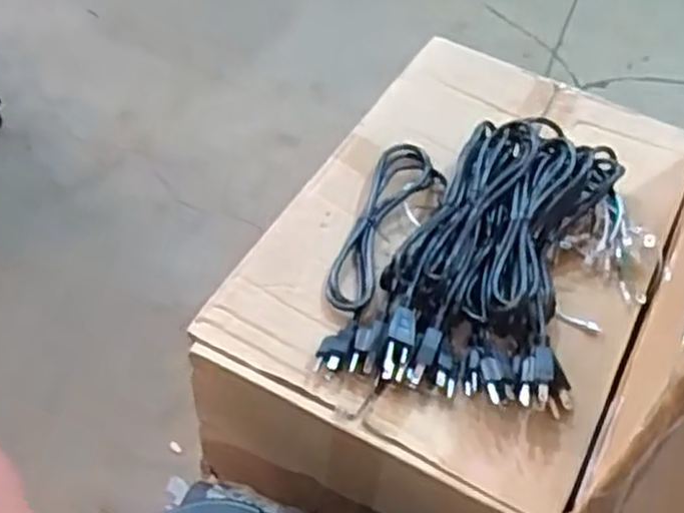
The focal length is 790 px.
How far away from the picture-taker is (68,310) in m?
1.84

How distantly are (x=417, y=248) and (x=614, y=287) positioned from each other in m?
0.20

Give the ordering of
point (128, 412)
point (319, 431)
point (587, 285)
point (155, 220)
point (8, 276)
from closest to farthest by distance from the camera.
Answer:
point (319, 431)
point (587, 285)
point (128, 412)
point (8, 276)
point (155, 220)

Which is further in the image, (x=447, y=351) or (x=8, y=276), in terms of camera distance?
(x=8, y=276)

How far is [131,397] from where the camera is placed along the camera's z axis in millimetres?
1802

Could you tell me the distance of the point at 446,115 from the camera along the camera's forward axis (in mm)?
920

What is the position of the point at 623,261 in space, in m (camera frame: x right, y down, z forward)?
(0.273, 0.004, 0.763)

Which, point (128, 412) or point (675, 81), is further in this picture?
point (675, 81)

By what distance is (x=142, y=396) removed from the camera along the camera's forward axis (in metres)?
1.82

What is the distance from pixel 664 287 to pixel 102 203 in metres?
1.66

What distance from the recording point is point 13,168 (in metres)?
2.17

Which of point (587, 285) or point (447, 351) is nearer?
point (447, 351)

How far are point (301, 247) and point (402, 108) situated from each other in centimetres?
23.7

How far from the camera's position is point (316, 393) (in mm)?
654

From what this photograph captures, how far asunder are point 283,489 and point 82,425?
3.301 feet

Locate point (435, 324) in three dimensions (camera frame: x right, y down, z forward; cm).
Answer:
(8.2, 6.0, 69.3)

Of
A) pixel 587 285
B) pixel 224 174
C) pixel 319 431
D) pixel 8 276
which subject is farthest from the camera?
pixel 224 174

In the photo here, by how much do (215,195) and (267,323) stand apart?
157.4cm

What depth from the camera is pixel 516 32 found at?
2.70 m

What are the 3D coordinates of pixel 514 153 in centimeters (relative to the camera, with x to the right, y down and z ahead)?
(18.1, -10.8, 82.7)

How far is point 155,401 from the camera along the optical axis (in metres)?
1.82

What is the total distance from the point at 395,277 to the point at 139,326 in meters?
1.27

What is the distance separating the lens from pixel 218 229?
2.07 metres
